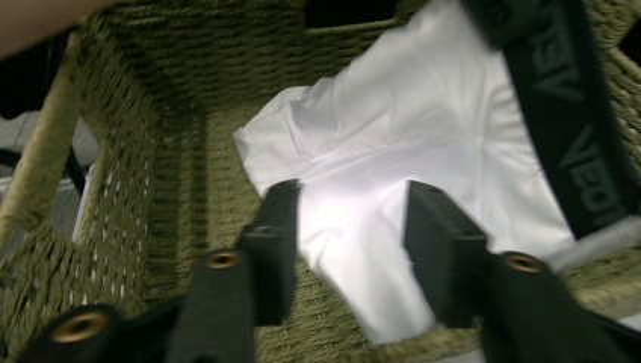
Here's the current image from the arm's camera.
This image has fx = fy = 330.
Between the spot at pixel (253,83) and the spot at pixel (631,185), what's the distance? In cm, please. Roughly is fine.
Around 28 cm
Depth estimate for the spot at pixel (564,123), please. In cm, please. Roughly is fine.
Around 17 cm
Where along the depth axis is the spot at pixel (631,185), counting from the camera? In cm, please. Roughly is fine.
Around 16 cm
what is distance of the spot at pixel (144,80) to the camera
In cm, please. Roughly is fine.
Around 28 cm
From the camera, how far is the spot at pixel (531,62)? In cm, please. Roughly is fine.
Around 16 cm
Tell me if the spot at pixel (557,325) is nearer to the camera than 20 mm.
No
